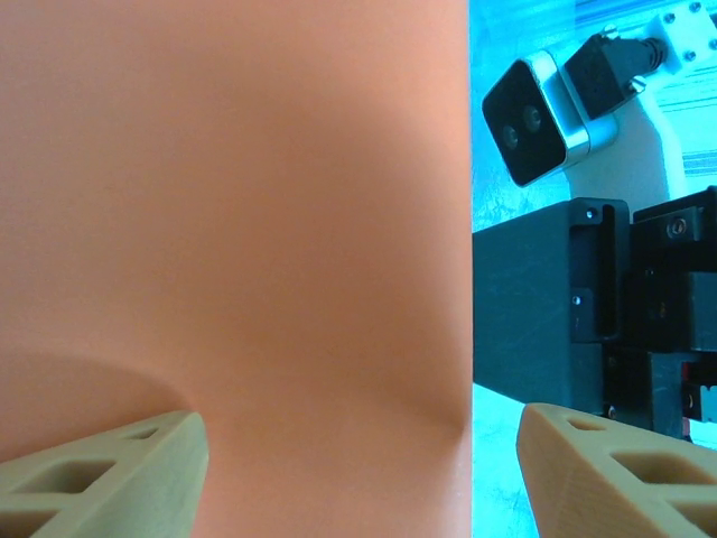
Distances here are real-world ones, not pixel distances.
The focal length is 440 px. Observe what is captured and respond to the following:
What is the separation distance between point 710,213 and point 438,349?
3.08 inches

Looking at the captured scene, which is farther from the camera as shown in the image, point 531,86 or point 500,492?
point 500,492

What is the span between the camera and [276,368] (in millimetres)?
103

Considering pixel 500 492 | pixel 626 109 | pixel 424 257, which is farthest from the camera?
pixel 500 492

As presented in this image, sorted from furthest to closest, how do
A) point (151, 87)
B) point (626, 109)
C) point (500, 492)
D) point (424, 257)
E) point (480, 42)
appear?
1. point (500, 492)
2. point (480, 42)
3. point (626, 109)
4. point (424, 257)
5. point (151, 87)

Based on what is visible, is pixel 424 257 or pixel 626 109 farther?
pixel 626 109

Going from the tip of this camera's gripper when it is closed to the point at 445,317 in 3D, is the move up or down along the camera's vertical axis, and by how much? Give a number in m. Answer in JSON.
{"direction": "up", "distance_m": 0.021}

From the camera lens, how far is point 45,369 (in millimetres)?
76

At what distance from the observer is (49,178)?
76 millimetres

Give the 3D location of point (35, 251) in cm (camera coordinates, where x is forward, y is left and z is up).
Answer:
(7.4, 5.5, 0.3)

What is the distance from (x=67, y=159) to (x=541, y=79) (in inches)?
5.92

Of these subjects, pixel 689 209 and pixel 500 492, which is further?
pixel 500 492

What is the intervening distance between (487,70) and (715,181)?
18.11 inches

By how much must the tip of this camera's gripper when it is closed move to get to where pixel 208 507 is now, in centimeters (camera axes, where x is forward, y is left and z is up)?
(0.4, 3.4, -2.0)

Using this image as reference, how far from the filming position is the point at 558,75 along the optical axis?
154 mm

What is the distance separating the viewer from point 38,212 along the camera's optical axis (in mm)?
75

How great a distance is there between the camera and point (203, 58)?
0.098 meters

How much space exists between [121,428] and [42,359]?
0.062 ft

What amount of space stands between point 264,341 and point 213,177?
0.039 meters

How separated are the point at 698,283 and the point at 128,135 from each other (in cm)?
13.4

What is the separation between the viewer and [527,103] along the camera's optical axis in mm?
166

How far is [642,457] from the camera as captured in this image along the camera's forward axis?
7.1 centimetres

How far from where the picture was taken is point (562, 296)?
121 mm

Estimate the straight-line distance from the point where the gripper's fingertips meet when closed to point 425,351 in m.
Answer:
0.029

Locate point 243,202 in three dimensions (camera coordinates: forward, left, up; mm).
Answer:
(101, 26, 15)

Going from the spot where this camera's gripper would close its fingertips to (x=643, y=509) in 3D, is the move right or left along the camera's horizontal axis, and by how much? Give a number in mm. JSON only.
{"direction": "right", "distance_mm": 36}

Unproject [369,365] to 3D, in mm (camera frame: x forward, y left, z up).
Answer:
(109, -4, -25)
